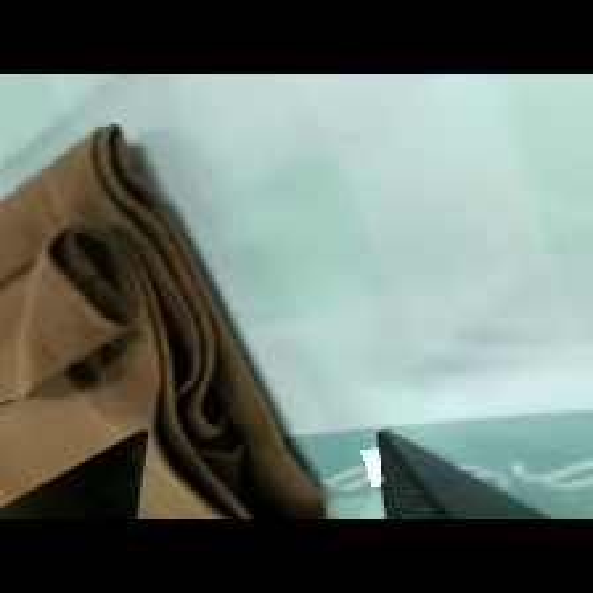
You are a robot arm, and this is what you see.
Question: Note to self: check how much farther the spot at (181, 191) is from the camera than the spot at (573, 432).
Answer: About 1.2 in

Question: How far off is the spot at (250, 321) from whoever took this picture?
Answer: About 8.4 in

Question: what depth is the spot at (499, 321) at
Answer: About 6.5 in

